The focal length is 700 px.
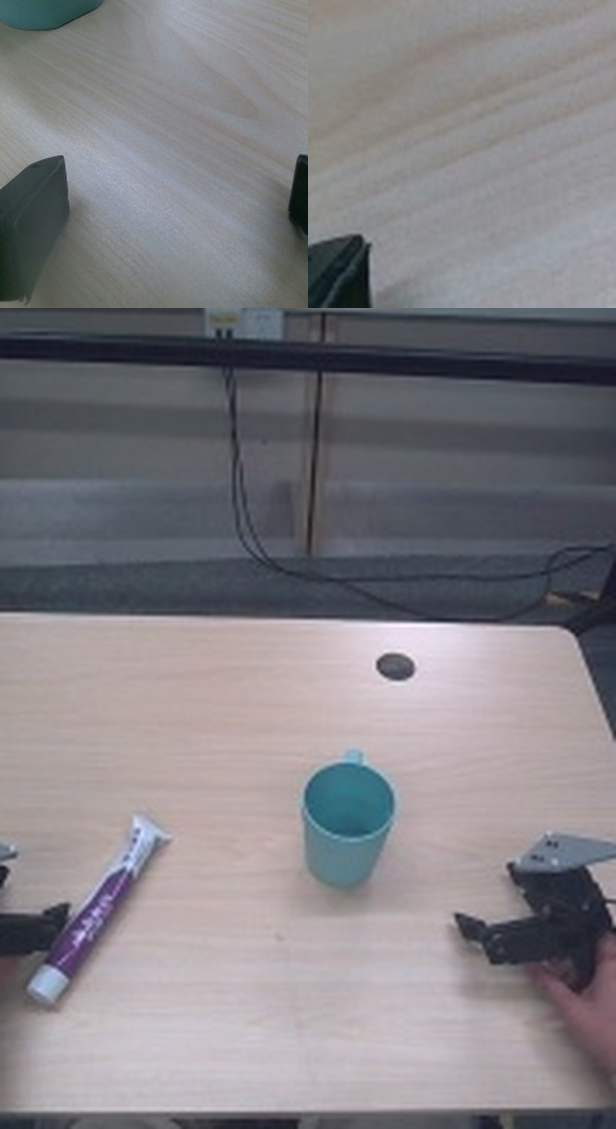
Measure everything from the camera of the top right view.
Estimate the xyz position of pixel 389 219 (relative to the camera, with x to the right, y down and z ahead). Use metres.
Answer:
(-0.011, 0.011, 0.116)

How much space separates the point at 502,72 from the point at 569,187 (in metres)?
0.03

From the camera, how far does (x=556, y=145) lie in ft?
0.39

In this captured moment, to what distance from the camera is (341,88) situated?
0.13 metres

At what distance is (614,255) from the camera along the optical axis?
0.356 ft

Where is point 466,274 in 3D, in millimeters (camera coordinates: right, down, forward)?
(1, 19, 110)

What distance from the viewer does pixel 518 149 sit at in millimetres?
119

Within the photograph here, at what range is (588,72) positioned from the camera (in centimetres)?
12.5

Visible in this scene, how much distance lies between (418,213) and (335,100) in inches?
1.05

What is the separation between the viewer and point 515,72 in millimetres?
126

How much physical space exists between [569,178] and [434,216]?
0.02 metres

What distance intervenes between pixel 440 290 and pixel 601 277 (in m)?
0.03

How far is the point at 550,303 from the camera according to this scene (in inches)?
4.18

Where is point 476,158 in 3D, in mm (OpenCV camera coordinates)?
(3, 1, 119)

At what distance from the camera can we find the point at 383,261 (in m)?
0.11

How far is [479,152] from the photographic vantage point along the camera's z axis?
12.0 centimetres
